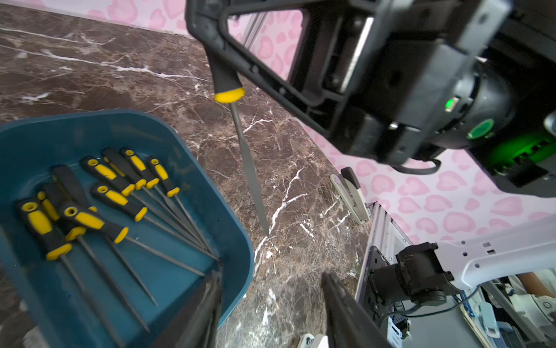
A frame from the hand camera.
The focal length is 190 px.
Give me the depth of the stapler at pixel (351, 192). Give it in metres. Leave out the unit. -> 0.56
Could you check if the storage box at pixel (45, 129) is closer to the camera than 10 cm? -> No
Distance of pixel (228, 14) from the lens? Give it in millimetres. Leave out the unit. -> 76
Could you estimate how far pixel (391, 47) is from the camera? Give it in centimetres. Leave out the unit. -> 8
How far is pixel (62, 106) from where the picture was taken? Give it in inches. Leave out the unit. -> 10
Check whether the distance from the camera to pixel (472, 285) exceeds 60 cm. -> No
